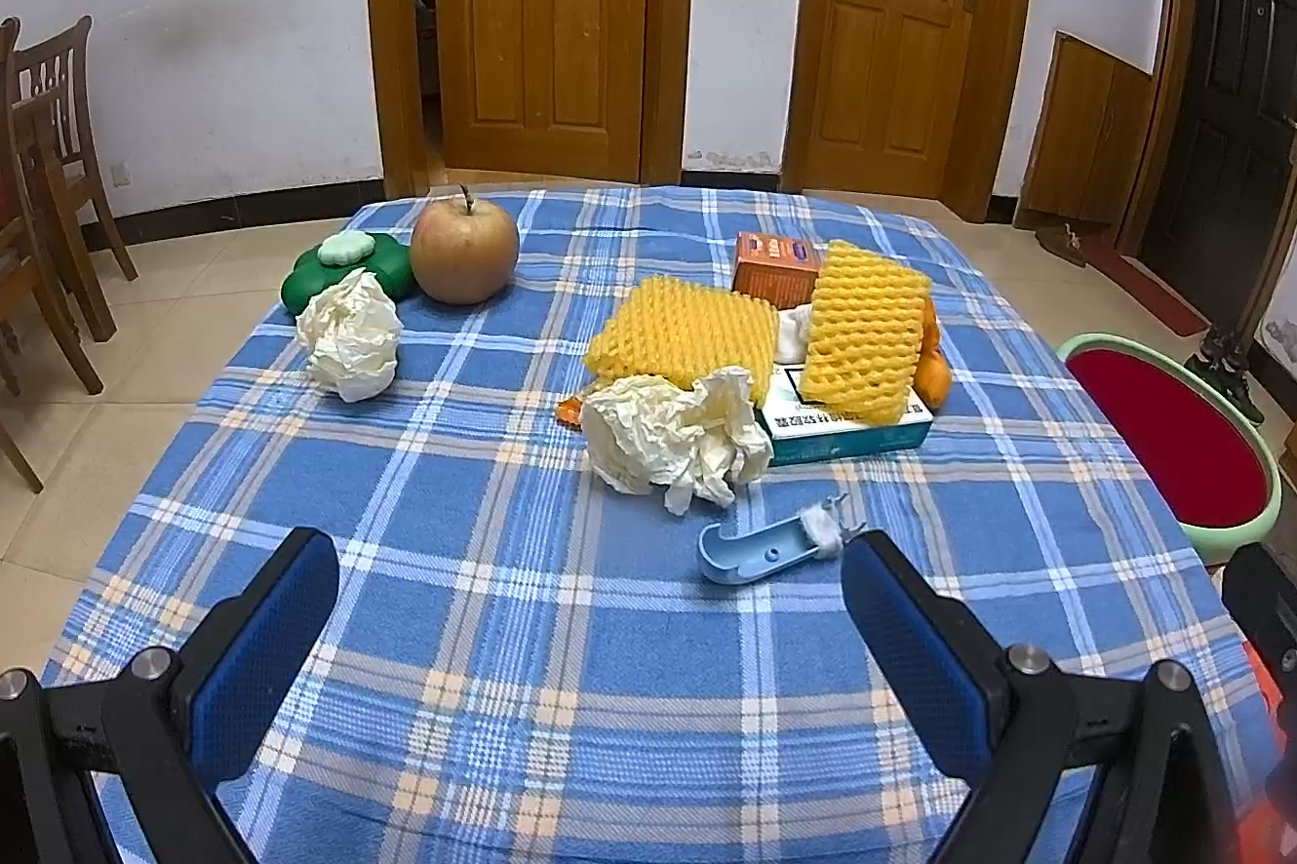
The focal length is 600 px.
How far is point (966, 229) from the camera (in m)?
1.994
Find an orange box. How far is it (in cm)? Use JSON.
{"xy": [777, 267], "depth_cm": 32.9}
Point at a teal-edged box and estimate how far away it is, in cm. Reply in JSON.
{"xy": [805, 435], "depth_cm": 25.1}
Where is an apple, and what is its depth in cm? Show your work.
Position in the image: (463, 241)
Opposite edges: (433, 299), (491, 203)
Size in the image = sqrt((491 - 433)**2 + (299 - 203)**2) = 112 px
Real size ~ 6.9 cm
Depth = focal length * real size / size in the image = 600 * 6.9 / 112 = 37.0 cm
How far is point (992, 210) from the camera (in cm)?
206.7
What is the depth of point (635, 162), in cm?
208.2
